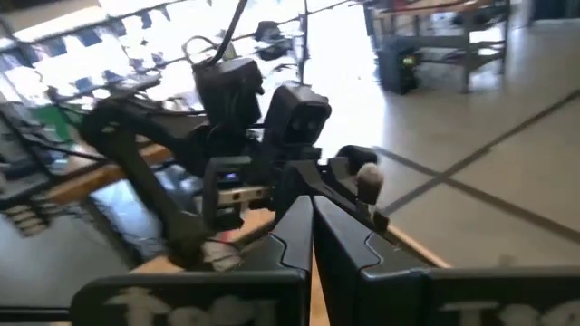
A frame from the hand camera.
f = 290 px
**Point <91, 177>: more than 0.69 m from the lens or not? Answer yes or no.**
yes

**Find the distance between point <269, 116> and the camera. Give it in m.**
0.3 m

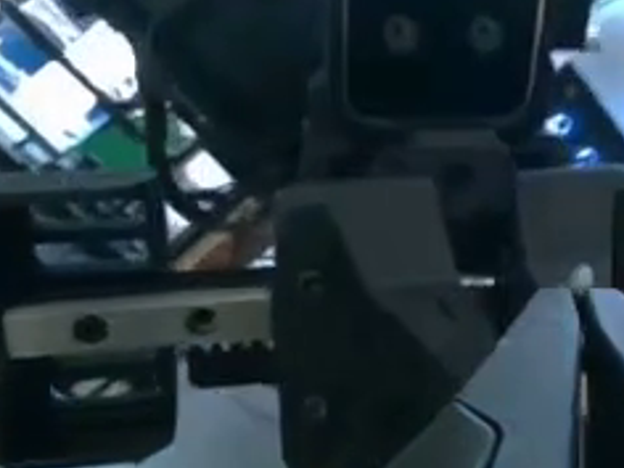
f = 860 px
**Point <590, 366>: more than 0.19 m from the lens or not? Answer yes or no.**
no

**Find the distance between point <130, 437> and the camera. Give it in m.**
0.2 m

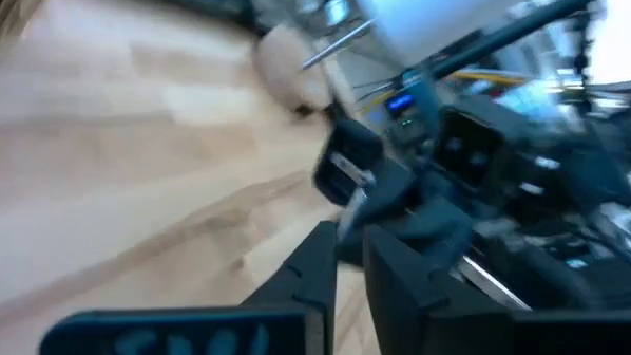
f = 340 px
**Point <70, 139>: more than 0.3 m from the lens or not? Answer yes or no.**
no

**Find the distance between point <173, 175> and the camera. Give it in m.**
0.3 m

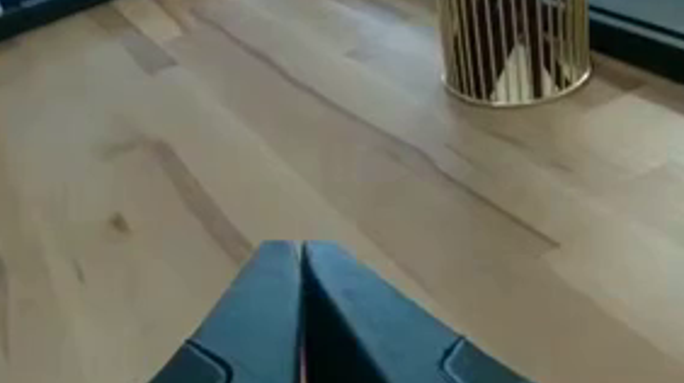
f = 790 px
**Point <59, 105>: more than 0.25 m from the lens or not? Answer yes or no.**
yes

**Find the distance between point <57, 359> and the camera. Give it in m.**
0.3 m

